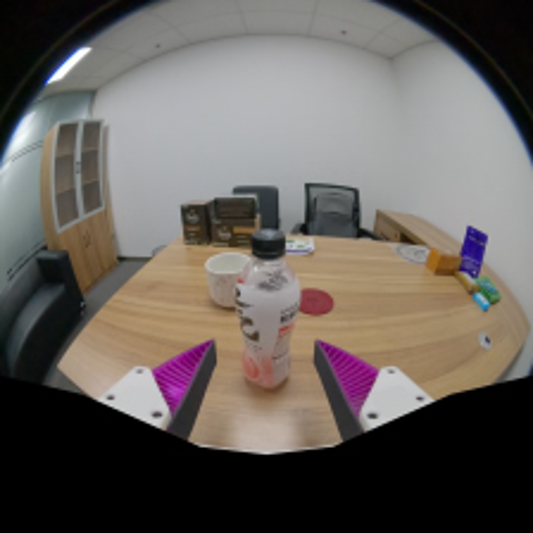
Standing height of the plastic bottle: 8.3 inches
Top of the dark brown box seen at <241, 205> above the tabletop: 6.3 inches
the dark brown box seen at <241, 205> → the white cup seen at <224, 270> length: 10.5 inches
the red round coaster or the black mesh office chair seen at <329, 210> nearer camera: The red round coaster
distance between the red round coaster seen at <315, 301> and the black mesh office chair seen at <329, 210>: 40.7 inches
